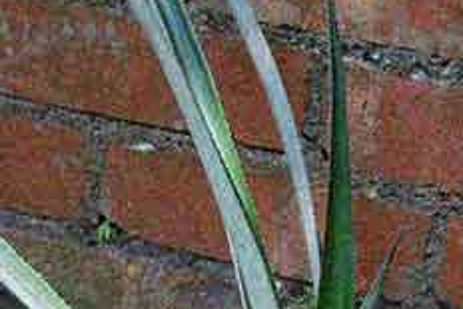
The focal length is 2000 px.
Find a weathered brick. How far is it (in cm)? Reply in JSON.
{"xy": [194, 218], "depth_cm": 135.7}
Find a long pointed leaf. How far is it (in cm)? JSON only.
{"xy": [336, 232], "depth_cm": 114.0}
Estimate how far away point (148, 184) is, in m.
1.358
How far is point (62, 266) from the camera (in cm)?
139.8
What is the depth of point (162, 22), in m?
1.144
